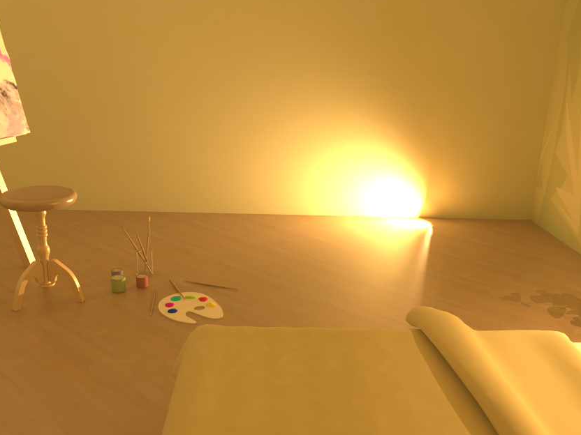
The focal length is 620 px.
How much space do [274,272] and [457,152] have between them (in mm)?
1934

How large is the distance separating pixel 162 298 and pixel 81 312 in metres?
0.40

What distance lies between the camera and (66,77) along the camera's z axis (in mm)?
4423

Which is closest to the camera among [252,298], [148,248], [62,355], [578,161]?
[62,355]

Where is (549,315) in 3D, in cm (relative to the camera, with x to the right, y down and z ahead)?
(132, 50, 314)

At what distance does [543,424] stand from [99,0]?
12.9ft

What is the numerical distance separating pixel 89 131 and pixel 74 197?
172 centimetres

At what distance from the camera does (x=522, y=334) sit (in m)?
1.96

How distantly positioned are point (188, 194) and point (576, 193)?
2742mm

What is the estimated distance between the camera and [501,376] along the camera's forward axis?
5.34 ft

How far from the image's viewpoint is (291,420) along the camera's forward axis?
1.47 m

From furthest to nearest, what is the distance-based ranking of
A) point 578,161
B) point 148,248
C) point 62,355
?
point 578,161 → point 148,248 → point 62,355

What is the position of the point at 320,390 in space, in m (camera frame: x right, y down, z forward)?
(0.08, 0.45, 1.60)

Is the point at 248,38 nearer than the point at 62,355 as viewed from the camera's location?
No

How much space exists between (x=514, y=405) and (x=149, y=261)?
7.80 ft

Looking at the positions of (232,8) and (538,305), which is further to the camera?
(232,8)

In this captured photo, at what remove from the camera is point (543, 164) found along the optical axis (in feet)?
15.4

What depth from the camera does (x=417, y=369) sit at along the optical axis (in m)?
1.72

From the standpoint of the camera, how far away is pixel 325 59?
4.47 m

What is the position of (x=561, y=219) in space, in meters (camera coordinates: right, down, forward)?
(1.91, 0.01, 4.38)

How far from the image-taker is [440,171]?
4.73m

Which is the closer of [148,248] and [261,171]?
[148,248]

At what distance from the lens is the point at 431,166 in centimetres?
472
